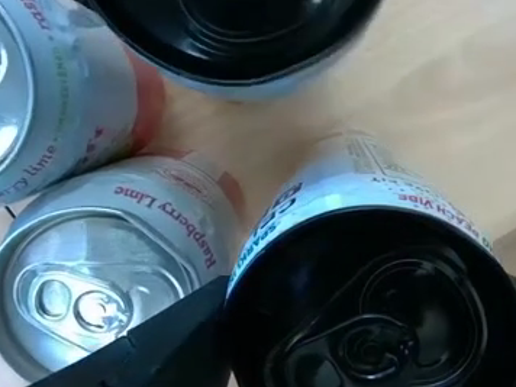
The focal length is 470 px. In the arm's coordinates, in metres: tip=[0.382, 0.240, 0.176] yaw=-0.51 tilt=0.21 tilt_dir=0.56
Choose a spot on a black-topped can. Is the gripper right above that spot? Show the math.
Black-topped can: pixel (365, 335)
Spot straight below the gripper: (365, 297)
Gap right in the picture: about -0.005 m
Gap up in the picture: about 0.002 m
Picture right, in the arm's axes = (cos(yaw), sin(yaw)) = (cos(-0.51), sin(-0.51)) = (0.873, -0.488)
Picture up, in the arm's axes = (-sin(yaw), cos(yaw)) = (0.488, 0.873)
Move = gap right * picture right + gap up * picture up = -0.005 * (0.873, -0.488) + 0.002 * (0.488, 0.873) = (-0.003, 0.004) m
Target = tip + move = (0.382, 0.240) + (-0.003, 0.004) = (0.379, 0.244) m
Distance to move = sqrt((-0.003)^2 + 0.004^2) = 0.005 m
Lined up (within 0.02 m)? 0.005 < 0.02, so yes
